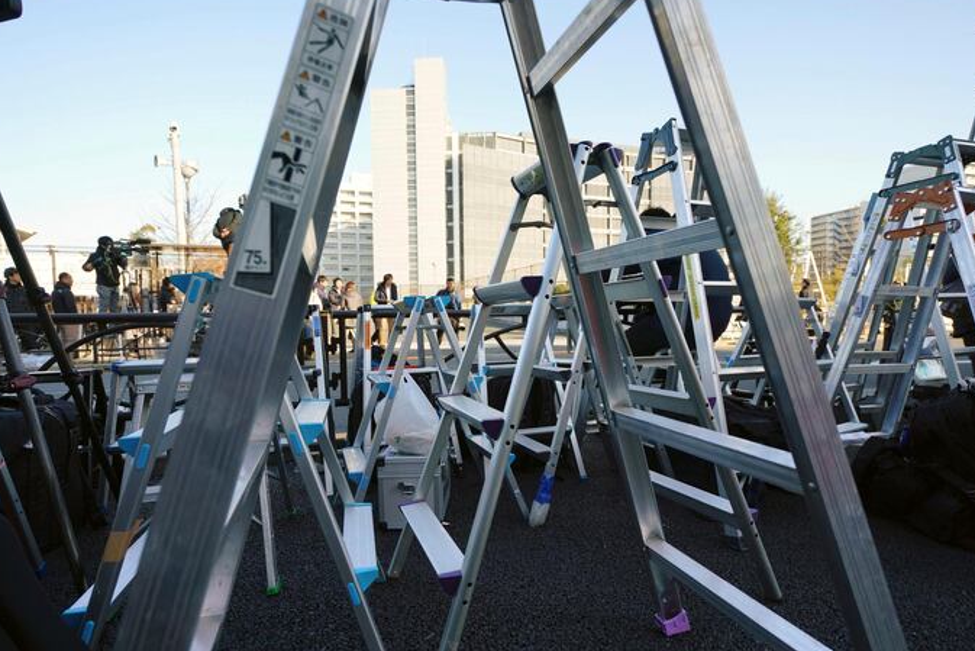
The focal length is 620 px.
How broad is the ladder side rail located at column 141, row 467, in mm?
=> 53 millimeters.
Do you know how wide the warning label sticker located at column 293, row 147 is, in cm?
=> 5 centimeters.
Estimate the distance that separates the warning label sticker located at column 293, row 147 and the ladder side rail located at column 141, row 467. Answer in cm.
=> 84 centimeters.
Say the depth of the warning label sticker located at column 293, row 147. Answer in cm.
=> 65 centimeters.
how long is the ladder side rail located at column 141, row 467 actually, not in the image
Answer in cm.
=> 76 centimeters.
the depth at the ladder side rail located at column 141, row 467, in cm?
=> 119 centimeters.
